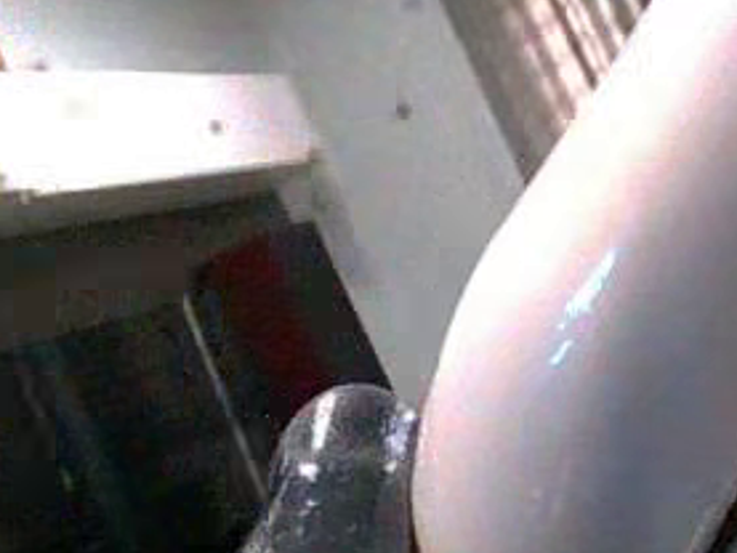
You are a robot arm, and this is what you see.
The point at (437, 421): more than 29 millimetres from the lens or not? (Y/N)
Y
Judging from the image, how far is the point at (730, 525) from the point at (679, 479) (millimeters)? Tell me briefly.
Roughly 6 millimetres.
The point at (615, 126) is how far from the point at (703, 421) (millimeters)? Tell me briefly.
About 18 millimetres, straight-line.
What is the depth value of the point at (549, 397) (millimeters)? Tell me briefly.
Maybe 63 millimetres.
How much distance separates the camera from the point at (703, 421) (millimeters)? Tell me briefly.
61 millimetres from the camera.
